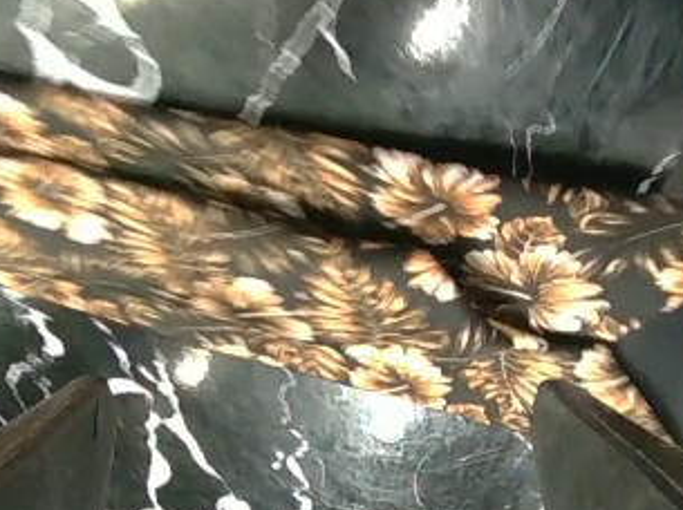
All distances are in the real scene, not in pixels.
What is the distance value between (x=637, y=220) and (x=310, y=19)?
0.221 ft

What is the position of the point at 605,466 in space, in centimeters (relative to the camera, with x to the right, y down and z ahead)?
(3.4, 2.7, 11.2)

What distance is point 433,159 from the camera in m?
0.167

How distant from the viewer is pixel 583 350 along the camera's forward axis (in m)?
0.173

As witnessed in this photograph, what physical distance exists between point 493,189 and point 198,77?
6.0 cm

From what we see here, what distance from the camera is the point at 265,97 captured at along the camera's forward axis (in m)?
0.168

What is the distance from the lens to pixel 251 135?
0.560 feet

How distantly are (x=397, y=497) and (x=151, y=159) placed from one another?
0.419ft

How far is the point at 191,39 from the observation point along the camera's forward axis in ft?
0.537

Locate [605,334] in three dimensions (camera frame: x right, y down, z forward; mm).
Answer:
(51, 15, 169)

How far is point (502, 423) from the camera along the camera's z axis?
0.198 metres

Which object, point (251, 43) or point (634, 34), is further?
point (251, 43)

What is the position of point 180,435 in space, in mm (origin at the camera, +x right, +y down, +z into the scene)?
(-49, 54, 262)

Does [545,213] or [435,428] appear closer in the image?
[545,213]

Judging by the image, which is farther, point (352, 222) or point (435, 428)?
point (435, 428)

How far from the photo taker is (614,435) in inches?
4.53

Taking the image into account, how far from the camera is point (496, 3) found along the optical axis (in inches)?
5.64

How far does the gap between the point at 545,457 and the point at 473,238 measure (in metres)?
0.044

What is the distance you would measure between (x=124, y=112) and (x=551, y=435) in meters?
0.104

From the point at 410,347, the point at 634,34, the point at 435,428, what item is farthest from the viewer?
the point at 435,428

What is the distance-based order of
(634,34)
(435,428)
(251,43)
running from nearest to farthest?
1. (634,34)
2. (251,43)
3. (435,428)

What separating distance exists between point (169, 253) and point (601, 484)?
0.109 meters

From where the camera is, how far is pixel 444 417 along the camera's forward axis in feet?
0.724
